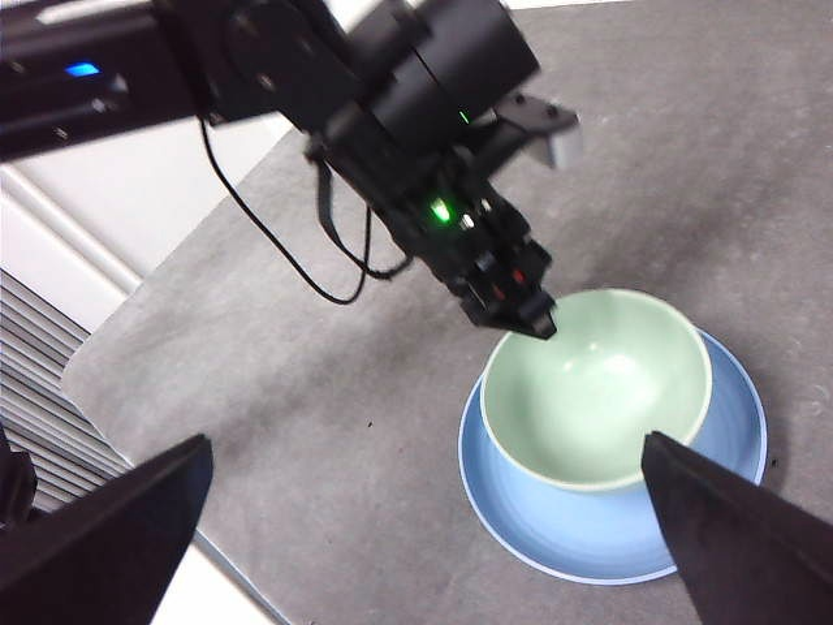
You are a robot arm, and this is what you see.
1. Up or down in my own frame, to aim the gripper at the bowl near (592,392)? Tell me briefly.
It's down in the gripper's frame.
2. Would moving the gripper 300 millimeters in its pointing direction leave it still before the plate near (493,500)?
no
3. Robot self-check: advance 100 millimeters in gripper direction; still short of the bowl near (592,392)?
yes
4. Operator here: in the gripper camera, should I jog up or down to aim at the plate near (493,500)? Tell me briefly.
Camera frame says down.
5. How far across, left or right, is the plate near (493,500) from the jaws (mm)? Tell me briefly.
46 millimeters right, approximately.
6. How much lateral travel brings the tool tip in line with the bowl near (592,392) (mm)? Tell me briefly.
Maybe 113 millimeters right.
